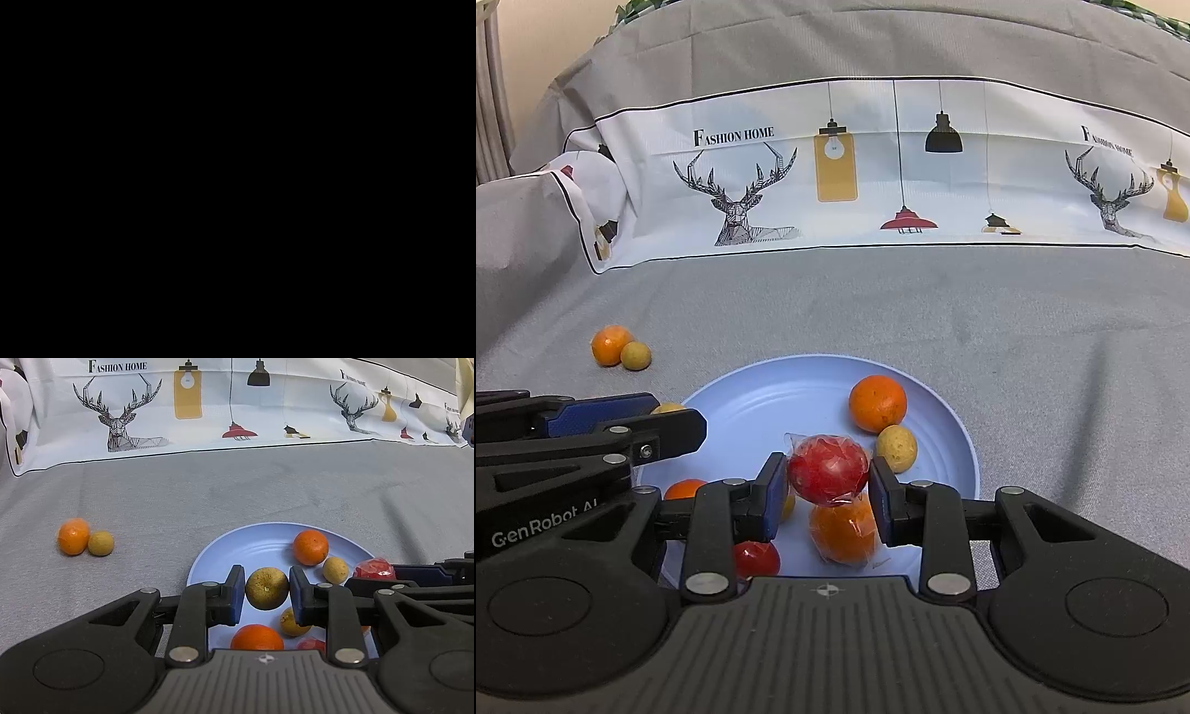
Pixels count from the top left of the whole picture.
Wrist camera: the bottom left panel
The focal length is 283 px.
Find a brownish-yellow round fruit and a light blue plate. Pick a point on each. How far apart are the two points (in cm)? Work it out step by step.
Brownish-yellow round fruit: pixel (267, 589), depth ≈ 13.2 cm
Light blue plate: pixel (254, 550), depth ≈ 29.6 cm
Gap in the image plane ≈ 1.7 cm
Depth gap = 29.6 − 13.2 = 16.4 cm
Straight-line distance = √(gap in the image plane² + depth gap²) = √(1.7² + 16.4²) = 16.5 cm
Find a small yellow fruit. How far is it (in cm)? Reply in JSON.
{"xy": [101, 542], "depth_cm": 24.8}
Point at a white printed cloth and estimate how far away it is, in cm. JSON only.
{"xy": [239, 402], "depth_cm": 62.6}
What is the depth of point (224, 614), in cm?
10.1
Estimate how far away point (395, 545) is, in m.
0.354
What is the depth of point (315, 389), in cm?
69.0
